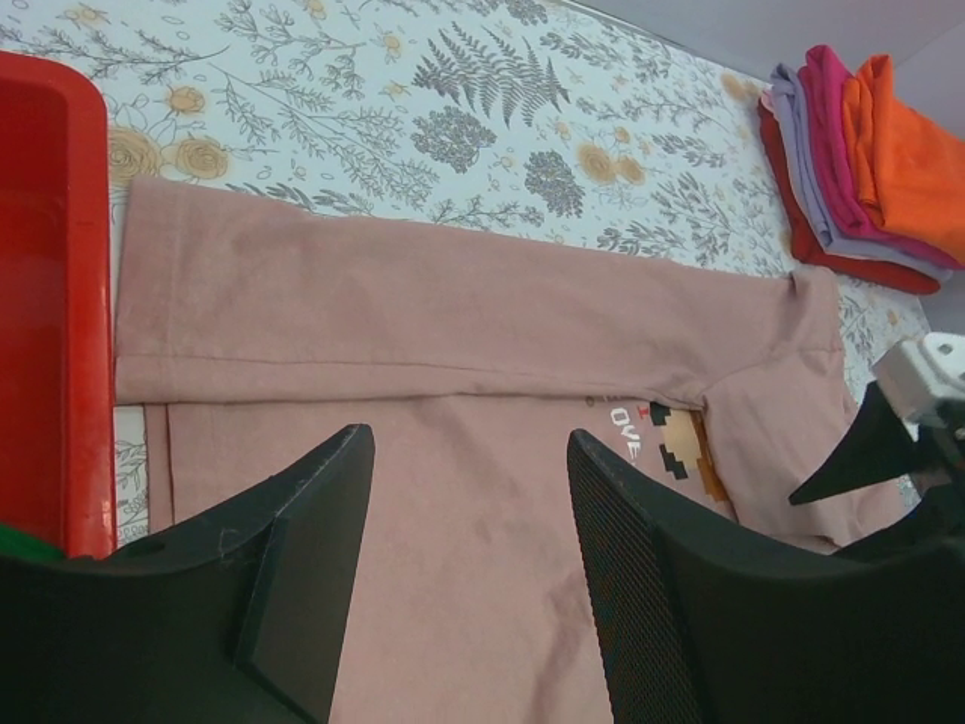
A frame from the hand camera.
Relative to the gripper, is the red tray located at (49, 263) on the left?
yes
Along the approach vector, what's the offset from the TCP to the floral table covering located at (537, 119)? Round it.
Something like 39 cm.
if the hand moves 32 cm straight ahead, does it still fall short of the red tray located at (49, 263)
no
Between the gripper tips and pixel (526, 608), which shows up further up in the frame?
In the frame, the gripper tips appear further up.
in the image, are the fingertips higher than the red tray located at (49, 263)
No.
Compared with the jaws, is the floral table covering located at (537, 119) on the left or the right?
The answer is right.
